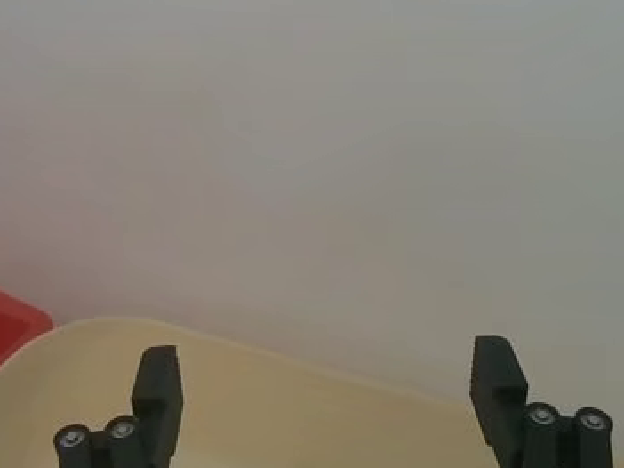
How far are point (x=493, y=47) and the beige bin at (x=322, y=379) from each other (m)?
0.161

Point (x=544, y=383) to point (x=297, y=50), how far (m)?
0.197

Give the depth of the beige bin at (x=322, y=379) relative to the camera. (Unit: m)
0.320

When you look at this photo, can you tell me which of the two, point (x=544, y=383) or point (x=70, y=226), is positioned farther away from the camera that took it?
point (x=70, y=226)

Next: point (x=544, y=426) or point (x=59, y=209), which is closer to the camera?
point (x=544, y=426)

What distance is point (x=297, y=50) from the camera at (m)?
0.304

